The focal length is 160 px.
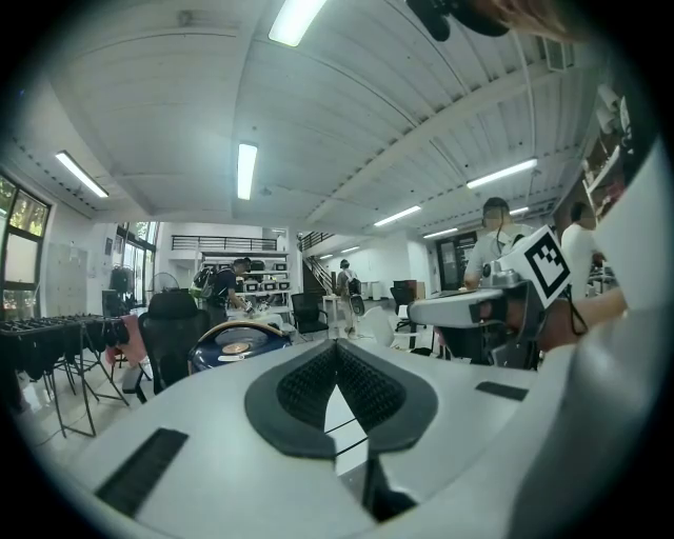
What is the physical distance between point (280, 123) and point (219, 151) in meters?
0.89

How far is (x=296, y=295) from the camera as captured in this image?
2855 mm

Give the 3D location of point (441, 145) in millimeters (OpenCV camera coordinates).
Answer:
(1482, -1647, 1658)

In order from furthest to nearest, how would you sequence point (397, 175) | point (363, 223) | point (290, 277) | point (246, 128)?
1. point (363, 223)
2. point (290, 277)
3. point (397, 175)
4. point (246, 128)

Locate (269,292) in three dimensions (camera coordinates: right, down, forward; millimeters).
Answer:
(-1399, 600, 3190)

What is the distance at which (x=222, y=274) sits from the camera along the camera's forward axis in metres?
1.86

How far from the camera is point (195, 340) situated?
83.6 centimetres

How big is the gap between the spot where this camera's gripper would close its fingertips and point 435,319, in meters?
0.11

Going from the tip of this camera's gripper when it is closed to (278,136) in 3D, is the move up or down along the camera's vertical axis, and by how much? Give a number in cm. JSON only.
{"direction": "up", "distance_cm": 157.0}

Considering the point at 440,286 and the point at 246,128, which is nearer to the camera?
the point at 246,128

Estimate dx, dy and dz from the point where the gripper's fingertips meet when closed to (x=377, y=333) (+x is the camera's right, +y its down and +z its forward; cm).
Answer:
(33.8, 51.6, 110.5)

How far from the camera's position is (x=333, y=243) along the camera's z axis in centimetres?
592.8

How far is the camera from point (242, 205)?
3024 millimetres

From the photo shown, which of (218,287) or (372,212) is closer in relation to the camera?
(218,287)

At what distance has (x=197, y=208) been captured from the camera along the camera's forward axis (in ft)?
8.72

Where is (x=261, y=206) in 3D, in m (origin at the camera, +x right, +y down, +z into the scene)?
(-1.620, -1.259, 3.213)

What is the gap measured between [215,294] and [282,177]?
2026mm

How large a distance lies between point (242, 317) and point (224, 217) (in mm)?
2334

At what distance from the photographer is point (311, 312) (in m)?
2.74

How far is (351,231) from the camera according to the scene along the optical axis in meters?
5.02

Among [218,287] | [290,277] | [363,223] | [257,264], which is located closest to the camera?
[218,287]

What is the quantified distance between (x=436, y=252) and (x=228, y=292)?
21.576 ft

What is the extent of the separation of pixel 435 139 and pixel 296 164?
1.98m

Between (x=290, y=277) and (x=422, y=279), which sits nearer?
(x=290, y=277)

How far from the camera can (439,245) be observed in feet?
18.10

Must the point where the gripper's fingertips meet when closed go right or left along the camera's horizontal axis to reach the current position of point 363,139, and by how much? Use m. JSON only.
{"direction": "right", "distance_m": 0.354}

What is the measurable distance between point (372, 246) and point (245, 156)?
4918mm
